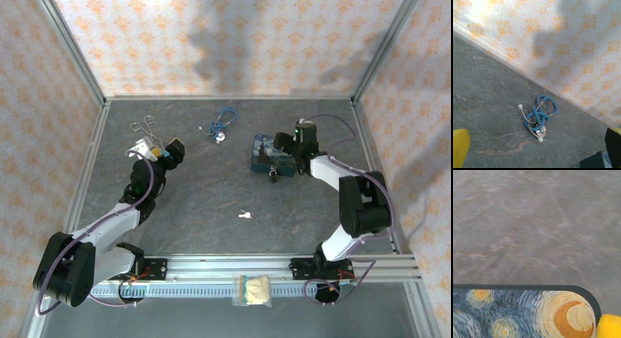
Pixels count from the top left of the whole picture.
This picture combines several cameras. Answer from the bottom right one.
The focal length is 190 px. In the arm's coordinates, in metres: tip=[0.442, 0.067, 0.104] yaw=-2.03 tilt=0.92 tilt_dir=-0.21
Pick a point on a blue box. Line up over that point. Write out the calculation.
Blue box: pixel (499, 327)
Spot straight below the gripper: (521, 326)
Error right in the image: about -0.013 m
Error up in the image: about 0.000 m
Image right, in the arm's axes = (cos(yaw), sin(yaw)) = (cos(-2.03), sin(-2.03)) = (-0.443, -0.896)
Image up, in the arm's axes = (-sin(yaw), cos(yaw)) = (0.896, -0.443)
Move = error right * image right + error up * image up = -0.013 * (-0.443, -0.896) + 0.000 * (0.896, -0.443) = (0.006, 0.012) m
Goal = tip + move = (0.442, 0.067) + (0.006, 0.012) = (0.448, 0.079) m
Length of the move = sqrt(0.006^2 + 0.012^2) = 0.013 m
Lined up before moving (within 0.02 m)? 0.013 < 0.02, so yes
